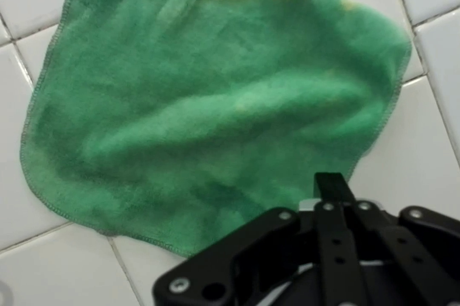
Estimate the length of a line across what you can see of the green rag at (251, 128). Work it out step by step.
Real size: about 22.2 cm
Opposite edges: (25, 128), (382, 128)
Size in the image = 382 - 25 = 357 px
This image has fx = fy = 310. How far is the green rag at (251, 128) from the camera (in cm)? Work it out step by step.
Depth = focal length * real size / size in the image = 310 * 22.2 / 357 = 19.3 cm
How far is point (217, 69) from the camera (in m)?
0.193
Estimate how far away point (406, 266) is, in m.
0.085
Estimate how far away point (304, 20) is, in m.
0.189
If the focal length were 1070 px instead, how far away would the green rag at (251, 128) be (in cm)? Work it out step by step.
Depth = focal length * real size / size in the image = 1070 * 22.2 / 357 = 66.5 cm
